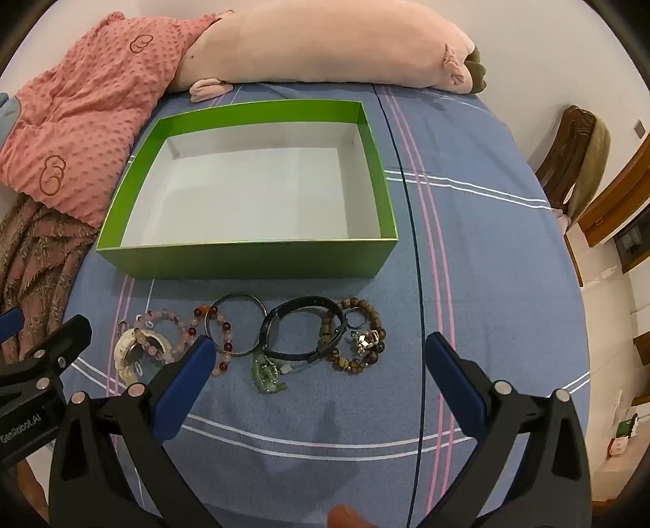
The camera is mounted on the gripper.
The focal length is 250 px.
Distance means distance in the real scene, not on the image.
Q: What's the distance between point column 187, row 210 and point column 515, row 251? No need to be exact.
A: That's roughly 17 inches.
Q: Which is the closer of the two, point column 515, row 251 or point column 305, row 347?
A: Pretty sure it's point column 305, row 347.
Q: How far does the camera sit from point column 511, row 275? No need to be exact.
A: I'd estimate 10 inches.
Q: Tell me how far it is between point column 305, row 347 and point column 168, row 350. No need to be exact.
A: I'd say 5 inches.
